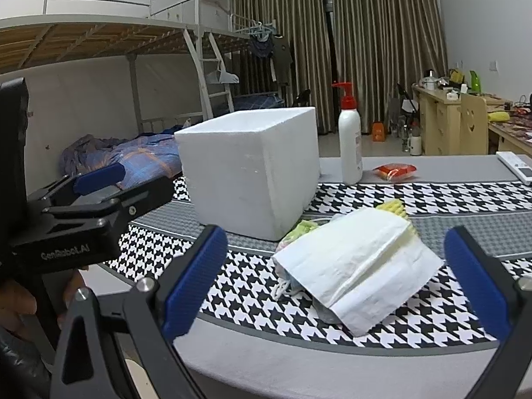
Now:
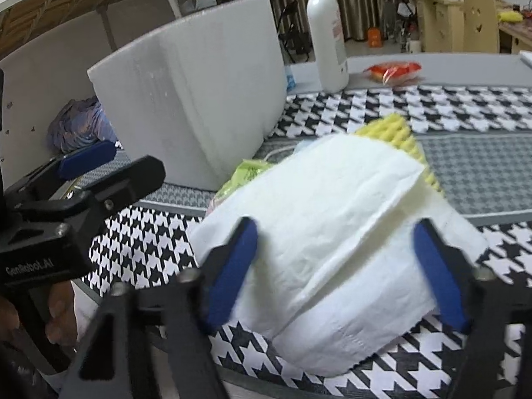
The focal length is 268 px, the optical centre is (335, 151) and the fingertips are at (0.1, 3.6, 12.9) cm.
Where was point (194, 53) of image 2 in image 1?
[276, 148]
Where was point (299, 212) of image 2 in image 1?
[347, 242]
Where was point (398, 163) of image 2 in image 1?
[398, 221]
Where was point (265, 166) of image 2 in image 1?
[315, 225]
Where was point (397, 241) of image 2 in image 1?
[395, 257]
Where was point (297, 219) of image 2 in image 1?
[347, 245]
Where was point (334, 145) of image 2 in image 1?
[361, 213]
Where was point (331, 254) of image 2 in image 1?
[365, 260]
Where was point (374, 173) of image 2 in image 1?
[386, 224]
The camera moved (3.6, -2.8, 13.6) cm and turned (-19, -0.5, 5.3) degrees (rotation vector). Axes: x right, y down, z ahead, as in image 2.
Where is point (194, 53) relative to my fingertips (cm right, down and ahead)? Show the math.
In image 1: (276, 148)
Lens distortion: too large to triangulate
Depth by eye ≈ 18.0 cm
Right of the camera ≈ -11.2 cm
Down from the camera ≈ -7.8 cm
Offset = (right, down, depth) - fingertips = (-11.2, -7.8, 18.0) - (0.1, 3.6, 12.9) = (-11.3, -11.4, 5.1) cm
Is that point where the fingertips would close? no
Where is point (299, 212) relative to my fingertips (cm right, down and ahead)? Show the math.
In image 1: (347, 242)
Lens distortion: too large to triangulate
Depth by eye ≈ 12.2 cm
Right of the camera = (x - centre x) × depth / focal length = (299 - 335) × 12.2 / 268 = -1.6 cm
Down from the camera = (y - centre y) × depth / focal length = (212 - 151) × 12.2 / 268 = 2.8 cm
Offset = (right, down, depth) - fingertips = (-1.6, 2.8, 12.2) - (0.1, 3.6, 12.9) = (-1.7, -0.8, -0.7) cm
Is that point where the fingertips would close? yes
